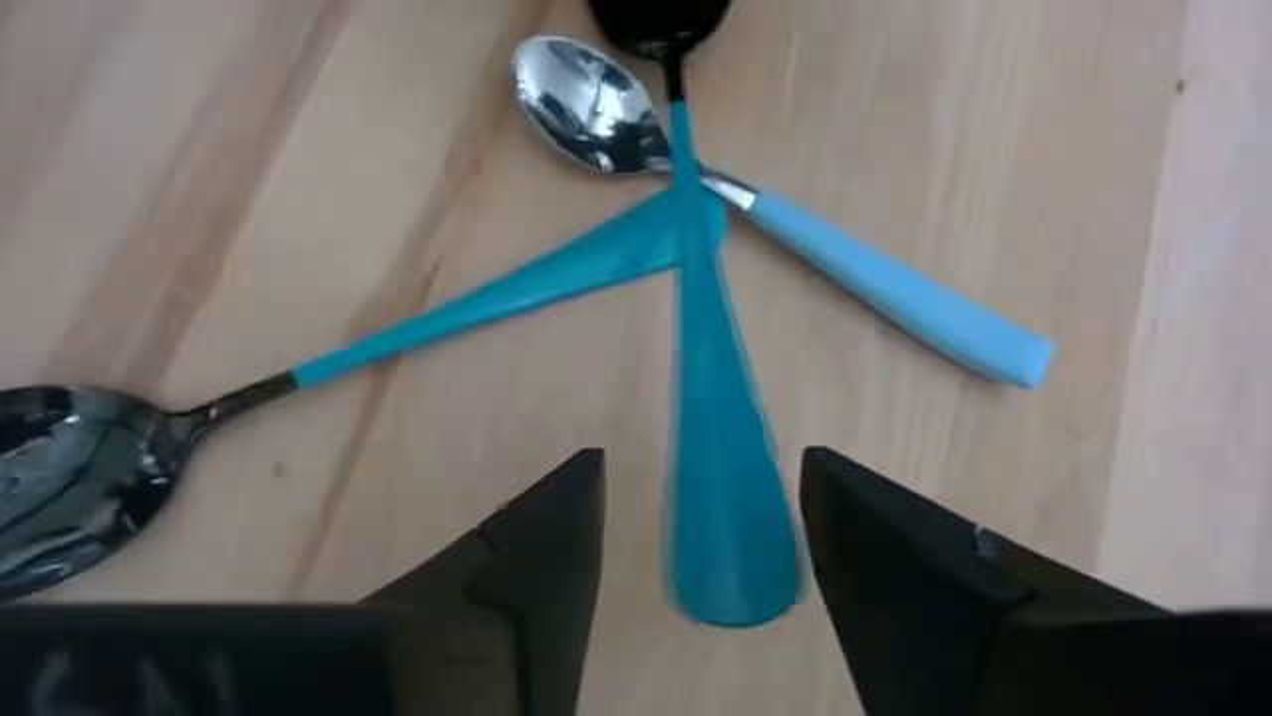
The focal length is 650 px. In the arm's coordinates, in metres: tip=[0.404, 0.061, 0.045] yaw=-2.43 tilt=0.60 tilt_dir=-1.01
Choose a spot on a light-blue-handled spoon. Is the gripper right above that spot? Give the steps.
Light-blue-handled spoon: pixel (873, 279)
Going straight down, the gripper lands at: (661, 484)
Gap right in the image ~ 0.056 m
Gap up in the image ~ 0.053 m
Image right, in the arm's axes = (cos(yaw), sin(yaw)) = (cos(-2.43), sin(-2.43)) = (-0.757, -0.653)
Image up, in the arm's axes = (-sin(yaw), cos(yaw)) = (0.653, -0.757)
Move = gap right * image right + gap up * image up = 0.056 * (-0.757, -0.653) + 0.053 * (0.653, -0.757) = (-0.008, -0.077) m
Target = tip + move = (0.404, 0.061) + (-0.008, -0.077) = (0.396, -0.016) m
Length of the move = sqrt((-0.008)**2 + (-0.077)**2) = 0.077 m
Lined up (within 0.02 m)? 0.077 >= 0.02, so no
